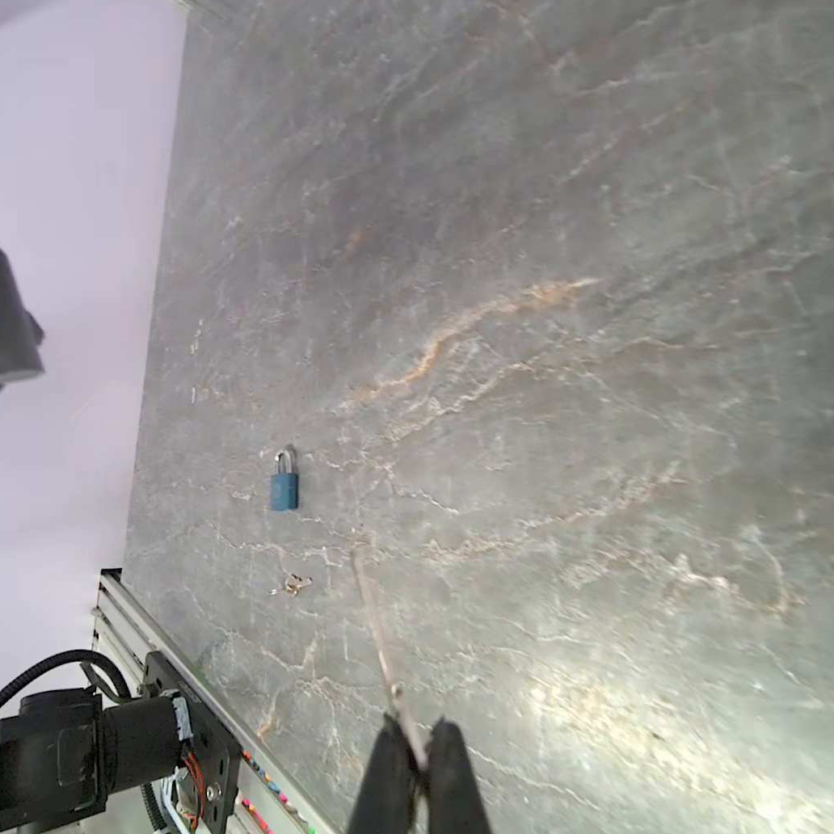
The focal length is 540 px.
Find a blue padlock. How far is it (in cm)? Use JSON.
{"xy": [284, 482], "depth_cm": 38.9}
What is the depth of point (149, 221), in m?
0.706
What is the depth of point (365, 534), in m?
0.330
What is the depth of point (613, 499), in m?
0.218
